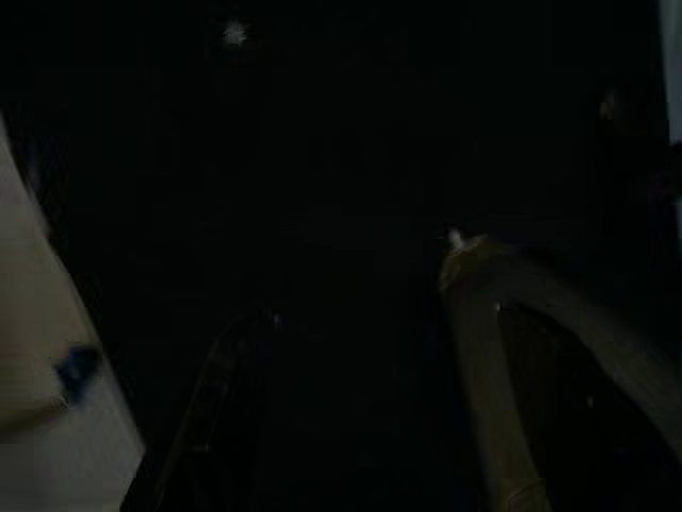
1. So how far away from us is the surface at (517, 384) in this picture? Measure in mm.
101 mm from the camera.
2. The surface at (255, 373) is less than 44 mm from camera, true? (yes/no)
No
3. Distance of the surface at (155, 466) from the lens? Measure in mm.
Maybe 64 mm.
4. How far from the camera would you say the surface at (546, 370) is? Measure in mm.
I'd estimate 84 mm.
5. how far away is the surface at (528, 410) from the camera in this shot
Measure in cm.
Estimated at 9 cm.
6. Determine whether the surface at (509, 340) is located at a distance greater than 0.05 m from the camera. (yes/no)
Yes
